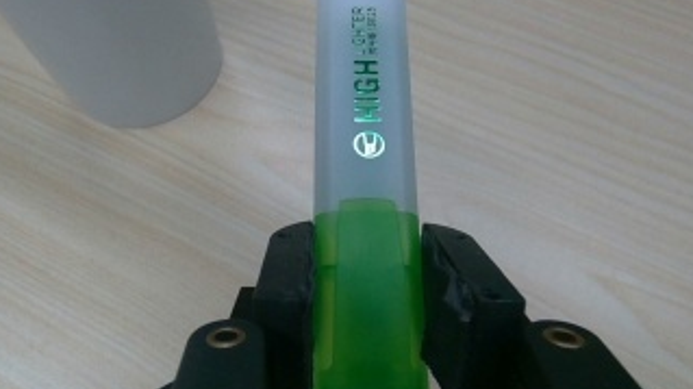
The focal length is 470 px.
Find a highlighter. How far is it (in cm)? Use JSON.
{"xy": [368, 305], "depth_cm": 9.2}
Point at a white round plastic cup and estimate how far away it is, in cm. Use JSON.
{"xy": [116, 27], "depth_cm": 17.4}
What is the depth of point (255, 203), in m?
0.22
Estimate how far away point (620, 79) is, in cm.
24.5
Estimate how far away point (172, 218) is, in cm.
21.3
